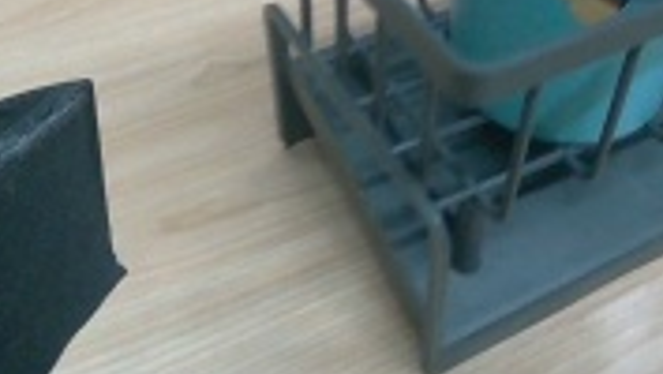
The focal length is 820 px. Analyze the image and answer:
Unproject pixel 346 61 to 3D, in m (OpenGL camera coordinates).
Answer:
(0.004, 0.036, -0.233)

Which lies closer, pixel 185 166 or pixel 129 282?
pixel 129 282

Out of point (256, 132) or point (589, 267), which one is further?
point (256, 132)

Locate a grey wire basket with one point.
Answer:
(398, 110)

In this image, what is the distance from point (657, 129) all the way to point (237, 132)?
0.437ft

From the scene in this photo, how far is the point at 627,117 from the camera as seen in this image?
0.196 metres

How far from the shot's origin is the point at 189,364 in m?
0.220

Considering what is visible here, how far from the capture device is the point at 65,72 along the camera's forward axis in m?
0.293

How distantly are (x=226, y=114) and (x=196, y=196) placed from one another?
0.036 metres

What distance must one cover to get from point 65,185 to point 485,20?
125 mm

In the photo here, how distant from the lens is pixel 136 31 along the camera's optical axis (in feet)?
1.006

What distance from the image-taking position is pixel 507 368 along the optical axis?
0.216 m

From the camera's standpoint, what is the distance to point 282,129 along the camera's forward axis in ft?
0.860

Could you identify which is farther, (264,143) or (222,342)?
(264,143)

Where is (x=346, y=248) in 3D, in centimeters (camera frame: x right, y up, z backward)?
(0.5, -1.7, -24.1)

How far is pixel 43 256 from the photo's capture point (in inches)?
3.17

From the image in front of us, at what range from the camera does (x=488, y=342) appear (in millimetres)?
216
